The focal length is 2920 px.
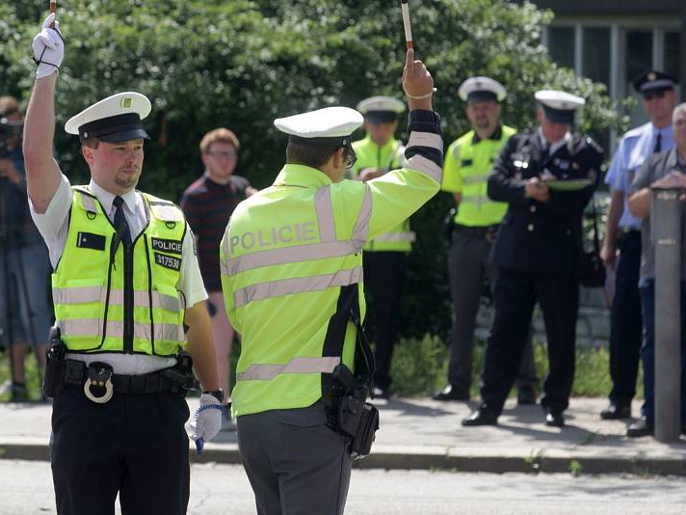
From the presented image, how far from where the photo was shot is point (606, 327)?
2695 cm

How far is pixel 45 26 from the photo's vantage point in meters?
9.48

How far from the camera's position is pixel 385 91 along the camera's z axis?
948 inches

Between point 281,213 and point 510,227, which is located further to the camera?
point 510,227

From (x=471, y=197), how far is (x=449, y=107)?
12.0 ft

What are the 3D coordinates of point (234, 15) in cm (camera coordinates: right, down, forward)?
(-89, -198, 2401)

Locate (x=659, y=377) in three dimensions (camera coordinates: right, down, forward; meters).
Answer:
(1.86, 0.71, 17.23)

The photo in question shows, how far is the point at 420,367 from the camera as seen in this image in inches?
888

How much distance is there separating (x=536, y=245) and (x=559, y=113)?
847 mm

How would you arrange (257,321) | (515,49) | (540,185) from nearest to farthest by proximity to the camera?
(257,321), (540,185), (515,49)

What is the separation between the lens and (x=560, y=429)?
726 inches

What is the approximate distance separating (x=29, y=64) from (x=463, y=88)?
497cm

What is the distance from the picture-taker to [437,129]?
9603 mm

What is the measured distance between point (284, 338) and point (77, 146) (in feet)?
55.4

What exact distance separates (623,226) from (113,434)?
33.3 feet

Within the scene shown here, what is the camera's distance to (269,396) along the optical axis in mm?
9132

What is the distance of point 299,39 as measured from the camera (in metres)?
23.7

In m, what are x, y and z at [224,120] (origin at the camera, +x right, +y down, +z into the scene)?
(-1.01, -1.18, 25.07)

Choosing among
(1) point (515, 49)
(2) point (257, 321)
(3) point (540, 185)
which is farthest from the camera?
(1) point (515, 49)

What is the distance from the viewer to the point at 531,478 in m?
16.5

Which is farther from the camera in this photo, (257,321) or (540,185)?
(540,185)

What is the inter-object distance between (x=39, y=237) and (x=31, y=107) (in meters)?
12.8

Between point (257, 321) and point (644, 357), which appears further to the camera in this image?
point (644, 357)
